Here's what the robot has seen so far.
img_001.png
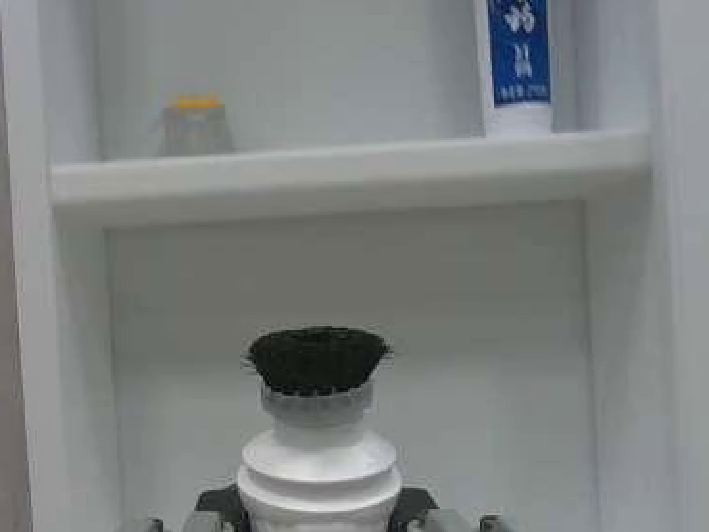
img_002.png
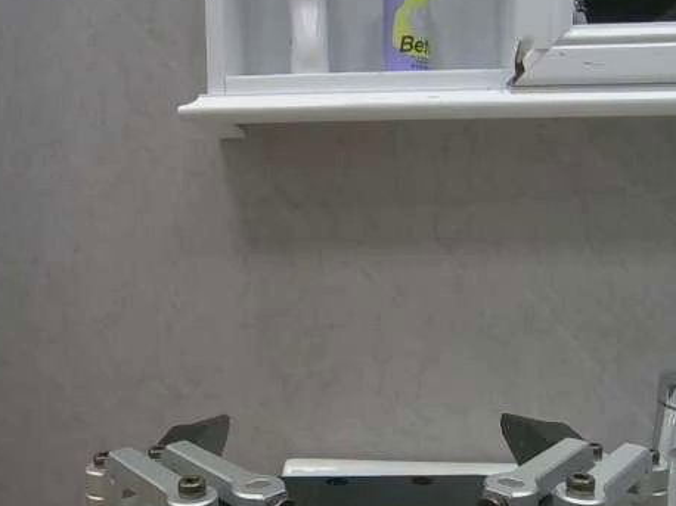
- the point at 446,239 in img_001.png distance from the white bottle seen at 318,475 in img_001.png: 0.26 meters.
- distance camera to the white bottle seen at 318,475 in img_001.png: 0.18 meters.
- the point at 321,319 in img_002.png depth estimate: 0.64 meters.
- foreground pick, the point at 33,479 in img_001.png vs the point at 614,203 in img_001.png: The point at 33,479 in img_001.png.
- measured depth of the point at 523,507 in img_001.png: 0.41 meters.
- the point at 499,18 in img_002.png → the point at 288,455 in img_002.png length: 0.53 meters.
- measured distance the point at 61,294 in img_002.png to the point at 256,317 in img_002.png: 0.23 meters.
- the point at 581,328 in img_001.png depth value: 0.42 meters.
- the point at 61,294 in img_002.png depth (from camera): 0.67 meters.
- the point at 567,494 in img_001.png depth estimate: 0.42 meters.
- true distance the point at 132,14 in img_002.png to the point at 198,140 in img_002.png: 0.16 meters.
